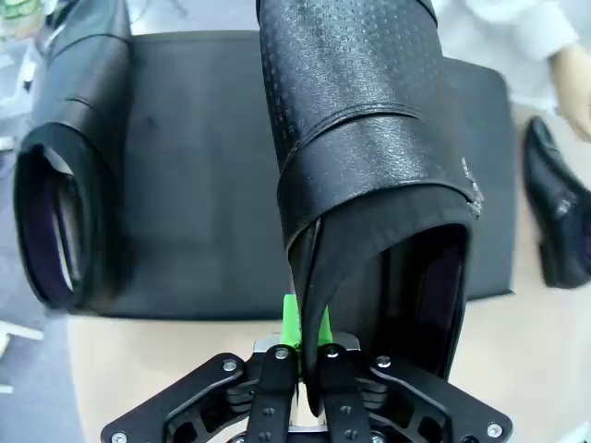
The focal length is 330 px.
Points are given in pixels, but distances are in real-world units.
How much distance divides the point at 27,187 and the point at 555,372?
0.691 meters

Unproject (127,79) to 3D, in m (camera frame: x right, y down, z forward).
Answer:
(-0.131, -0.114, 0.221)

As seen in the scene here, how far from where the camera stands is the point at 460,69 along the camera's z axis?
0.292m

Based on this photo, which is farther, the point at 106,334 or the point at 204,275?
the point at 106,334

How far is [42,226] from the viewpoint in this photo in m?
0.196

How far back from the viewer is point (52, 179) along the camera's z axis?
206mm

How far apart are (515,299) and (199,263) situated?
1.353ft

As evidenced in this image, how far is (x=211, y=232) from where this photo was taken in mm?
269

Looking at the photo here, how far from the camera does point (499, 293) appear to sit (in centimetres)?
32.1

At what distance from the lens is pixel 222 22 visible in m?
1.406

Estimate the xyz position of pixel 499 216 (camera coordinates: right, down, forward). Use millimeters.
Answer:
(218, -9, 312)

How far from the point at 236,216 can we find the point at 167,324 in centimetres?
15.1

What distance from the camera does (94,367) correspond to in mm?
301

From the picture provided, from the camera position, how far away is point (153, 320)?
271 millimetres

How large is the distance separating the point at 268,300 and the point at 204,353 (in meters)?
0.109

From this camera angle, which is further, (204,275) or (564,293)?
(564,293)

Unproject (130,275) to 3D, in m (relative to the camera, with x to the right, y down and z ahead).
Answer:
(-0.143, 0.044, 0.263)

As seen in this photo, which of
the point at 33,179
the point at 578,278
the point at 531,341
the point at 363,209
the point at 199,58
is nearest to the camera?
the point at 363,209

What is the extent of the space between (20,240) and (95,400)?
0.228 metres

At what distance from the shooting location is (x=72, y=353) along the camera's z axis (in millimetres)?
299

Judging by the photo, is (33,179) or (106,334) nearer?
(33,179)

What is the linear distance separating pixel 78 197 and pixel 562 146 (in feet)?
2.278

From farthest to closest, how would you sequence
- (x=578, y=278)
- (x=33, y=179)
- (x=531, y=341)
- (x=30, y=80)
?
1. (x=30, y=80)
2. (x=531, y=341)
3. (x=578, y=278)
4. (x=33, y=179)
